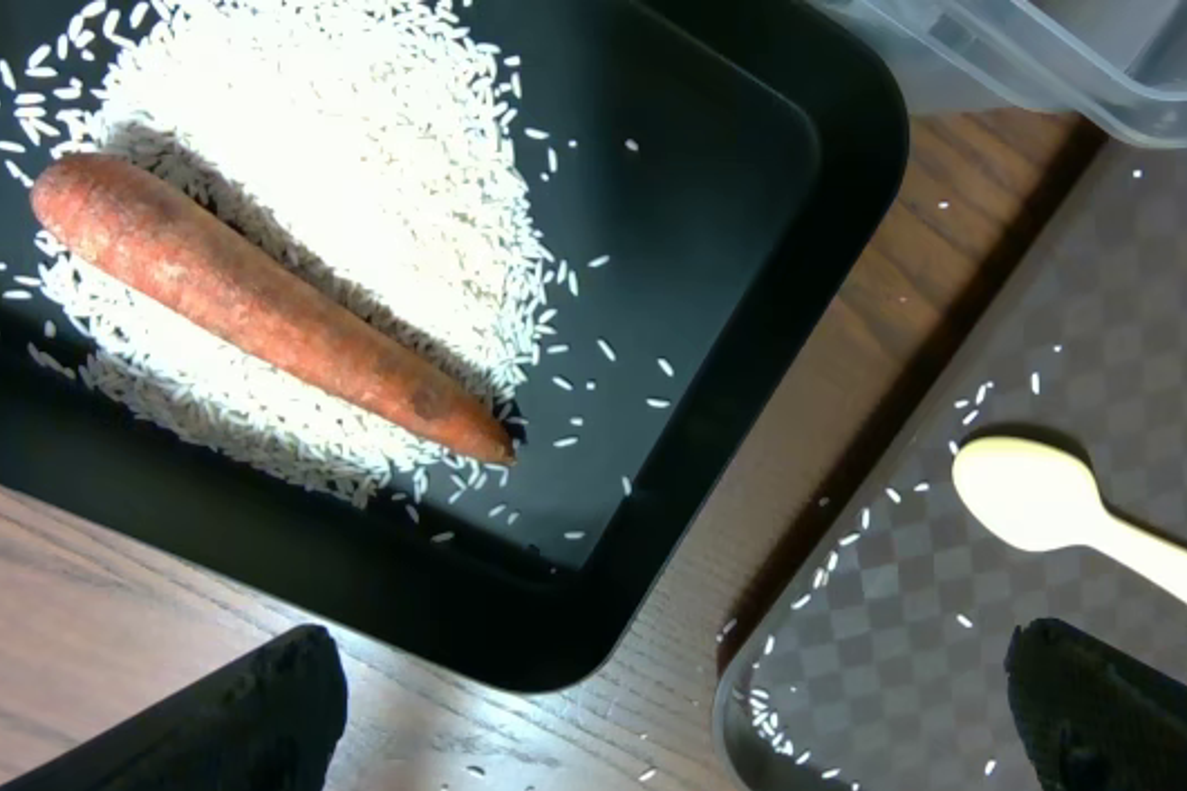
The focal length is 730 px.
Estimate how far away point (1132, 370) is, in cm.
22.8
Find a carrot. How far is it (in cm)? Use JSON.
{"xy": [119, 216], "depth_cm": 16.8}
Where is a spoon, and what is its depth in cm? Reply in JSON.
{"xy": [1026, 485], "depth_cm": 23.6}
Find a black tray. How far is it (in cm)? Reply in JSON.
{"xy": [733, 213], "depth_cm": 20.6}
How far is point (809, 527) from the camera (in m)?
0.24
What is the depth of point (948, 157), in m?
0.21
